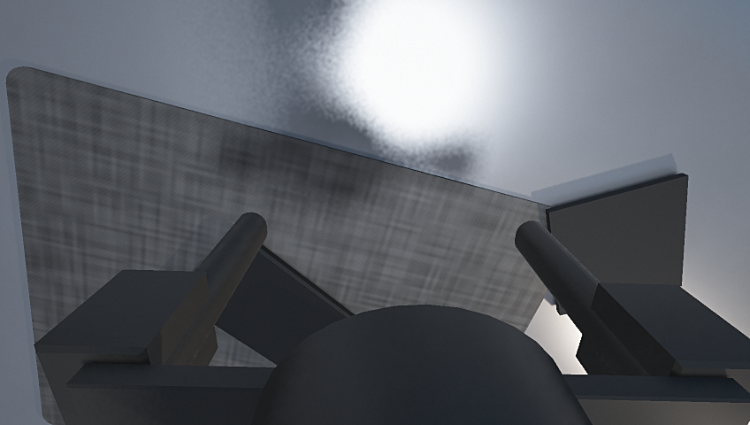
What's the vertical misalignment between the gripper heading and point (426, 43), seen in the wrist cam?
7.5 cm up

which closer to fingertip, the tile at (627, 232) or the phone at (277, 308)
The phone

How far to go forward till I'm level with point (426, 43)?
9.0 cm

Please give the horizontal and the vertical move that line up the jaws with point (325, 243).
4.1 cm left, 5.1 cm down

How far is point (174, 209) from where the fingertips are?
16.5 cm

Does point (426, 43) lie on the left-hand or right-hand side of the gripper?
Right

